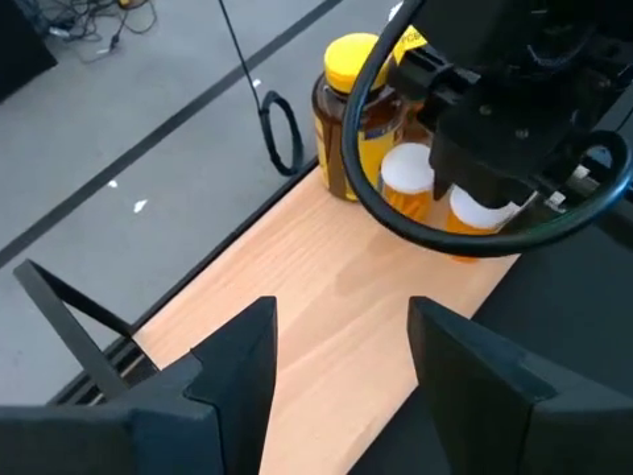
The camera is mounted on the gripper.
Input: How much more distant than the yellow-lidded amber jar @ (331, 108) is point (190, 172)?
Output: 127.4 centimeters
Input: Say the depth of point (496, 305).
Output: 38.3 centimeters
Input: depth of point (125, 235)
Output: 147.8 centimeters
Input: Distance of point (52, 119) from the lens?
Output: 183.1 centimeters
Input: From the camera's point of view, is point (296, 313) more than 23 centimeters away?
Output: yes
